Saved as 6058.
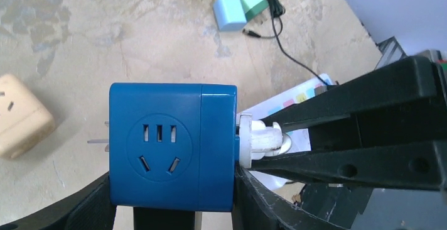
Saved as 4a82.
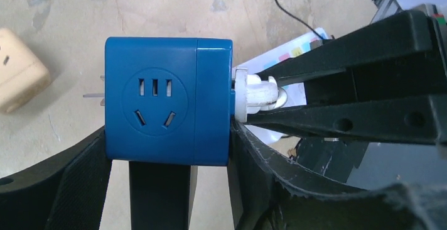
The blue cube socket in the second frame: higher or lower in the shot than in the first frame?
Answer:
higher
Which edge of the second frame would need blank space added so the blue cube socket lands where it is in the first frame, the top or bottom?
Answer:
top
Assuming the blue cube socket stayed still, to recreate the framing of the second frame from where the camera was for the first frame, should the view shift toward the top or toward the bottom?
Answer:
toward the bottom
